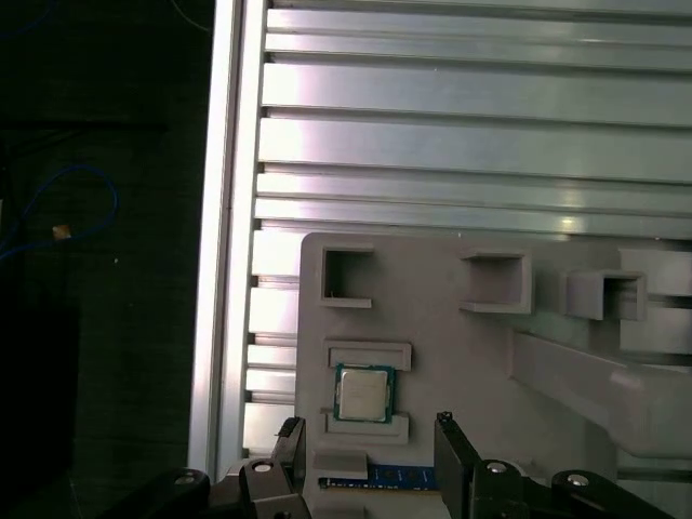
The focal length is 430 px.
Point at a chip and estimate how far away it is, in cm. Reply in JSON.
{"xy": [363, 395], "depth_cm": 27.3}
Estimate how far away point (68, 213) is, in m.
1.159
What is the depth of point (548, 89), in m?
0.299
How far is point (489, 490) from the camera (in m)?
0.097
